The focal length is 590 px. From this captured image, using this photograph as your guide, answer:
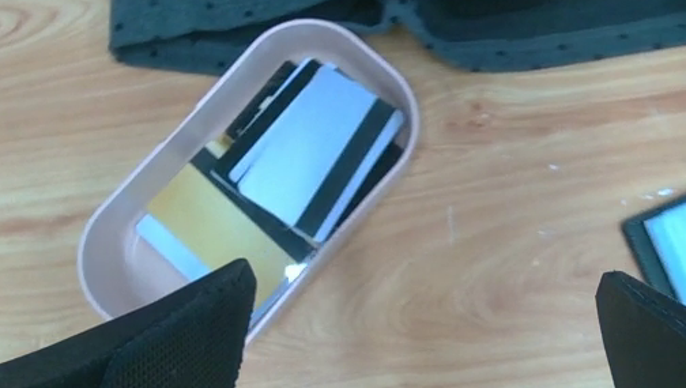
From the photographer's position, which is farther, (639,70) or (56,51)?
(56,51)

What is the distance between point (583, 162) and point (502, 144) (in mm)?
50

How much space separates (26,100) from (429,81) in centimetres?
23.6

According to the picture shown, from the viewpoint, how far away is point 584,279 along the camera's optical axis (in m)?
0.329

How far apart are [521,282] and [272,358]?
14.9cm

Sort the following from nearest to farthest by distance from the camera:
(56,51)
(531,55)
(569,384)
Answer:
(569,384) → (531,55) → (56,51)

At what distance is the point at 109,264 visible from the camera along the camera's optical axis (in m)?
0.333

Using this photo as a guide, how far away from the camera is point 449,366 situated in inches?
13.01

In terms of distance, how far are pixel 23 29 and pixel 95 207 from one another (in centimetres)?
11.6

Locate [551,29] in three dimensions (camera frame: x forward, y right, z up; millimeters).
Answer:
(347, 128, 101)

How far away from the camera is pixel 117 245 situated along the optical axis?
1.116 feet

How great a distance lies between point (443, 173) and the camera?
34.5 cm

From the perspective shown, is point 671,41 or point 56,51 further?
point 56,51

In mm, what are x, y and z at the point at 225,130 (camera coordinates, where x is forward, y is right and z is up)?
(343, -64, 36)

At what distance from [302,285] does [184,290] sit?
0.698 feet

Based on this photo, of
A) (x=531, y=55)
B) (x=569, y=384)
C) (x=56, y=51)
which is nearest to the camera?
(x=569, y=384)

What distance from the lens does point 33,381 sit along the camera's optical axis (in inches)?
3.15

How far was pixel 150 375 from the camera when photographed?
99 millimetres

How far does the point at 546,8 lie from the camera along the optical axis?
349mm

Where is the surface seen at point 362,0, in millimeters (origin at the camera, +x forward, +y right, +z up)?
(345, 13, 112)

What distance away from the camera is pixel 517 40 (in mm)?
347

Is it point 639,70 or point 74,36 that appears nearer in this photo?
point 639,70
